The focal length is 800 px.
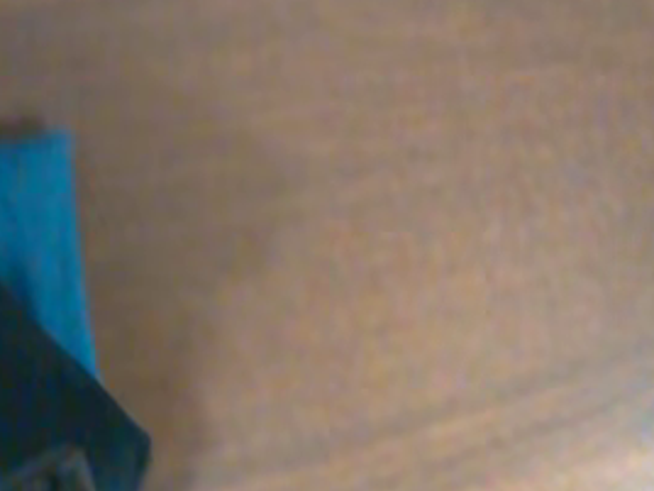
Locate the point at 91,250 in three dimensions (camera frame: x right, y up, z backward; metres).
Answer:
(-0.107, -0.002, -0.400)

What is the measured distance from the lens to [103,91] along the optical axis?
0.404 meters

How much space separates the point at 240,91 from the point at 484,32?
0.126m

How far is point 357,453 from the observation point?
0.389 m

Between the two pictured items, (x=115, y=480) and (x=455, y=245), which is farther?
(x=455, y=245)

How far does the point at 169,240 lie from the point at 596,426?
22.7cm

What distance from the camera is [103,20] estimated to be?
0.405 meters

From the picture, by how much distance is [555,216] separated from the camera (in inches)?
15.35

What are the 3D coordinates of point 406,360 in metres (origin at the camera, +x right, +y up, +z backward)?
(0.040, -0.056, -0.390)

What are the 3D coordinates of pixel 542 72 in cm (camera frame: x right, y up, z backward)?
(11.1, 8.9, -39.3)

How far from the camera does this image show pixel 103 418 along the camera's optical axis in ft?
1.032

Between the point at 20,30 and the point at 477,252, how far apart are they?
0.797 feet

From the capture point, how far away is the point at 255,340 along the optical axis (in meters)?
0.395

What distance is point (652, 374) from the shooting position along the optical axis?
1.258 ft

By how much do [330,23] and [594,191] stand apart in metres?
0.158

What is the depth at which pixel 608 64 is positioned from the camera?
39.2 centimetres

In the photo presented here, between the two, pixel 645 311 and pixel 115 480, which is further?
pixel 645 311

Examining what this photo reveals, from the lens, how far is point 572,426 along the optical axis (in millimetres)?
384

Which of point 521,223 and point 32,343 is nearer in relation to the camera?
point 32,343

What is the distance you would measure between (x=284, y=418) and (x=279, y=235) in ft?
0.285

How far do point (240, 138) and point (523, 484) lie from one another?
21.9cm
